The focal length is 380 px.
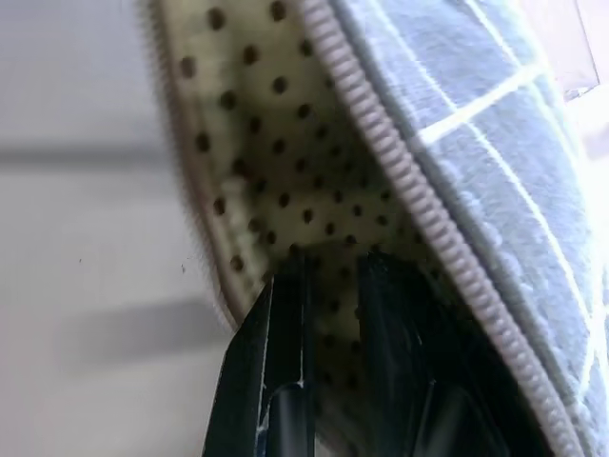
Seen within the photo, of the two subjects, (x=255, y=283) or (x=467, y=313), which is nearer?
(x=467, y=313)

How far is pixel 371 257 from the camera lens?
83 millimetres

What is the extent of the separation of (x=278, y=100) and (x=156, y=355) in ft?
0.28

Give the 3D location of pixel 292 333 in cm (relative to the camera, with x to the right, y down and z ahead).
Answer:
(-0.1, 1.9, 6.8)

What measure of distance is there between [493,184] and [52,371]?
12.2 cm

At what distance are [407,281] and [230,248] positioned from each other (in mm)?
43

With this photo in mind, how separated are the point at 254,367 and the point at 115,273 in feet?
0.24

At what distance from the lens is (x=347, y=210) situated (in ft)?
0.32

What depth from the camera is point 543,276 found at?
65 mm

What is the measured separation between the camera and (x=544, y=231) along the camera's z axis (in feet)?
0.22

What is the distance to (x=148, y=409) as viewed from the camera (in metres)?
0.11

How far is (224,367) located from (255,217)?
40 mm

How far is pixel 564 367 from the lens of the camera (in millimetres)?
61

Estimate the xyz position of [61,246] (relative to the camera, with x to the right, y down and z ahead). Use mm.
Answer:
(-72, 5, 112)

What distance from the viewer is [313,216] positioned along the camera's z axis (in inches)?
3.83

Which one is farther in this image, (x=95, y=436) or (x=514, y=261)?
(x=95, y=436)

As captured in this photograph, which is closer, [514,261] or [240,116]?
[514,261]

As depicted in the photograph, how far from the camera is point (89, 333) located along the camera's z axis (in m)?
0.11

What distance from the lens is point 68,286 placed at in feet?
0.37

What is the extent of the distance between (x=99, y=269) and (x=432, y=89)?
0.345 ft

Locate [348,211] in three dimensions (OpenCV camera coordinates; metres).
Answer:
(0.013, -0.004, 0.098)
